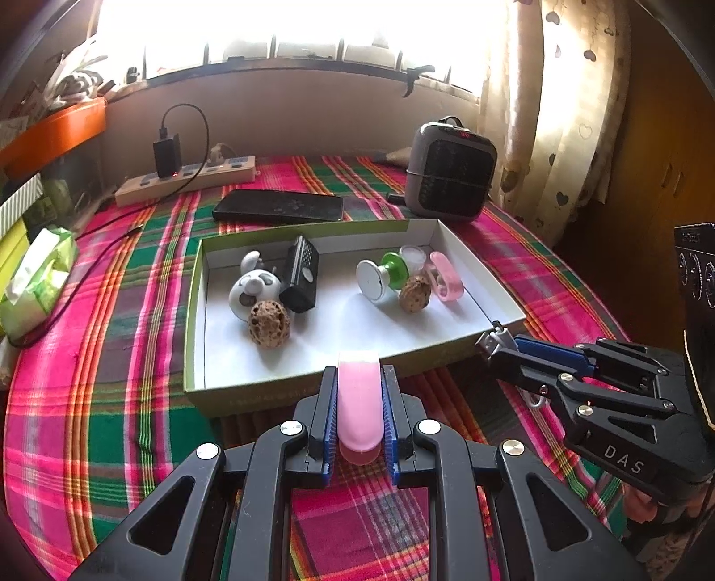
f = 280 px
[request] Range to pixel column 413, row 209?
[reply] 35.0 centimetres
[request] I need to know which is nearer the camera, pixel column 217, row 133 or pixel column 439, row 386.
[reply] pixel column 439, row 386
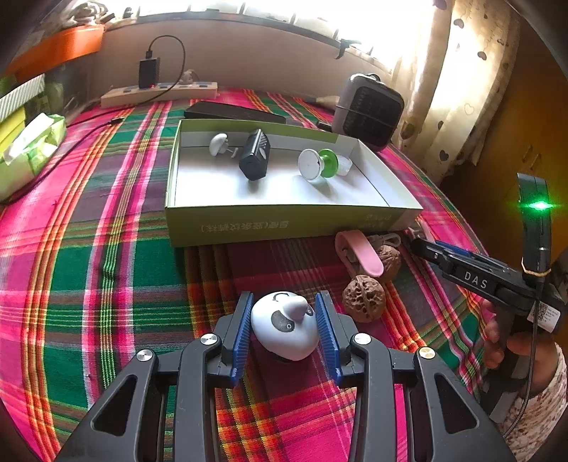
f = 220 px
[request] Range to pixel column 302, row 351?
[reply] 10.0 centimetres
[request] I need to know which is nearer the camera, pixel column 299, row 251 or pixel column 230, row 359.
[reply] pixel column 230, row 359
